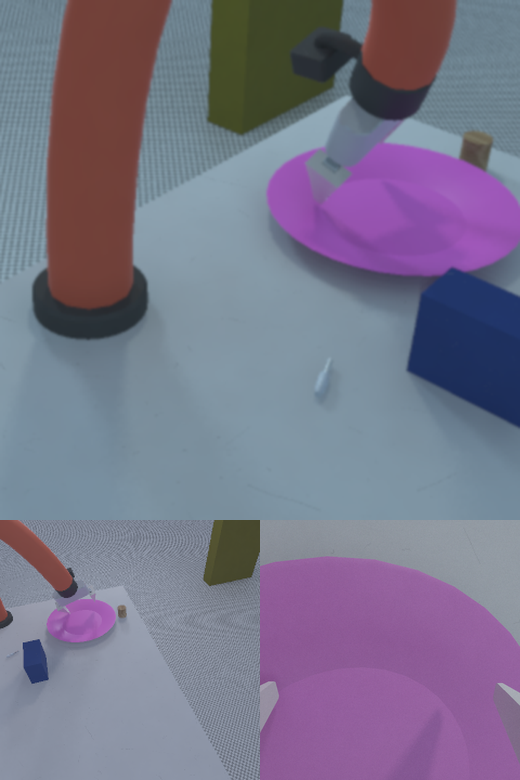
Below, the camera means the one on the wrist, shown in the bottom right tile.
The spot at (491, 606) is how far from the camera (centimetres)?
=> 15
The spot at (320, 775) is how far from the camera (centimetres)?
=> 12
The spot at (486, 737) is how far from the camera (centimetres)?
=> 14
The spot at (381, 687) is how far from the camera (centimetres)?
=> 13
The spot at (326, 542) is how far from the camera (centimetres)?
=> 12
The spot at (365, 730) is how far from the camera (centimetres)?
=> 13
